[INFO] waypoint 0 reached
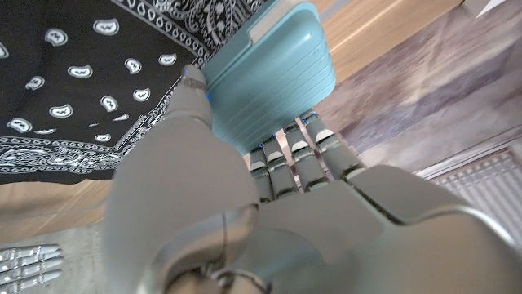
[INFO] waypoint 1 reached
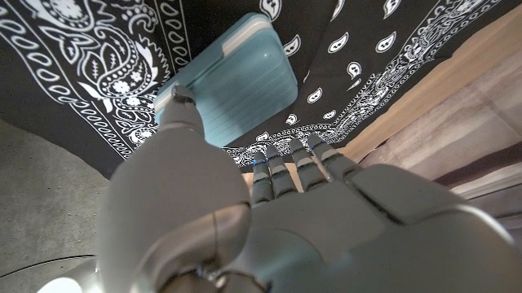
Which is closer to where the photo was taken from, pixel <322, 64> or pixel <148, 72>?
pixel <148, 72>

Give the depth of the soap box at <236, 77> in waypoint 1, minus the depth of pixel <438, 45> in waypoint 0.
-0.287 meters

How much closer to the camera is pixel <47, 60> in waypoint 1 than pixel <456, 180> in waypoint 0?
0.243 meters

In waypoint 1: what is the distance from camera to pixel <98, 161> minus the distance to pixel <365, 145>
-0.380 meters

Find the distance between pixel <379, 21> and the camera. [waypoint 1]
0.187 meters

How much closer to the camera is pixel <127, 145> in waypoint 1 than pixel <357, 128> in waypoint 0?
0.252 meters

